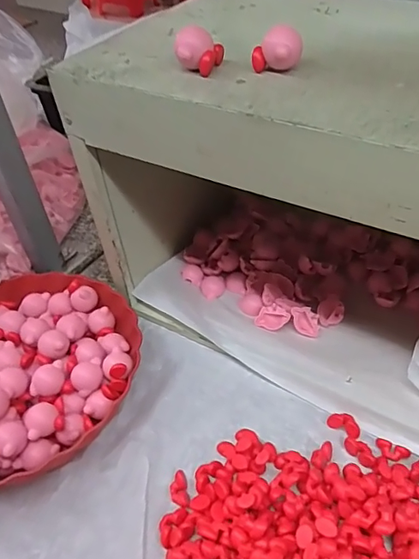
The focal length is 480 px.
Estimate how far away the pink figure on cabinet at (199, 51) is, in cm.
35.2
